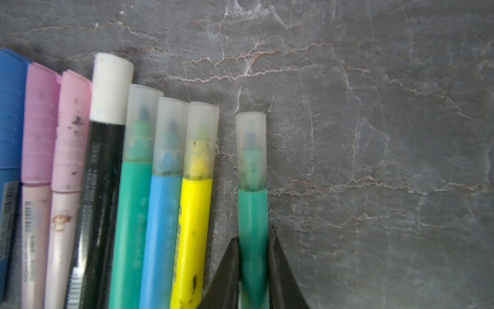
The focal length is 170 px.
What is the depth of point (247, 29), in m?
0.10
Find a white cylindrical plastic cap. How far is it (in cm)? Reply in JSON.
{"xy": [114, 70], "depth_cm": 8.6}
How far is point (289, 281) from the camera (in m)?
0.06
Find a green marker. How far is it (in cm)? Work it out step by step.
Location: (256, 213)
Edges: (238, 210), (267, 210)
Size in pixels = 267 − 238 = 29 px
True size ≈ 1.4 cm
Distance from the camera = focal length × true size / size in pixels = 170 × 1.4 / 29 = 8.2 cm
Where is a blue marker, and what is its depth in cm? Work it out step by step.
Location: (172, 108)
Edges: (149, 202), (179, 205)
Size in pixels = √((179 − 149)² + (205 − 202)²) = 30 px
True size ≈ 1.4 cm
Distance from the camera = focal length × true size / size in pixels = 170 × 1.4 / 30 = 7.9 cm
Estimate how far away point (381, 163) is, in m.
0.09
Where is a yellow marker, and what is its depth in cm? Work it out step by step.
Location: (203, 112)
Edges: (180, 205), (209, 207)
Size in pixels = √((209 − 180)² + (207 − 205)²) = 29 px
True size ≈ 1.4 cm
Distance from the camera = focal length × true size / size in pixels = 170 × 1.4 / 29 = 8.2 cm
